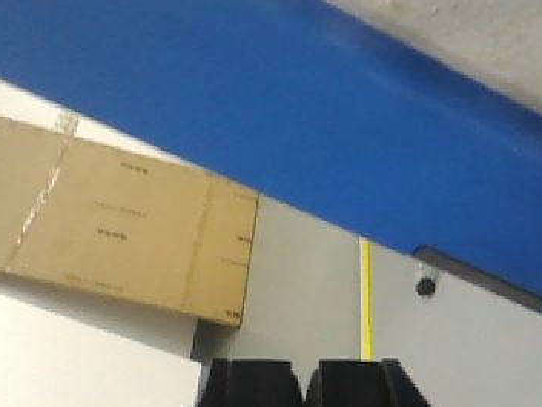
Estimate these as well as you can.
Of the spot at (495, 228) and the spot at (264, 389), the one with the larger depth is the spot at (495, 228).
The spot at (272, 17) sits 7.0 inches from the camera.
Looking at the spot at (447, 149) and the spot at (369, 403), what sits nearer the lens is the spot at (369, 403).
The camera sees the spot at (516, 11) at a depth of 7.1 inches.
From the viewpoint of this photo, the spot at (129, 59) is 7.4 inches away.
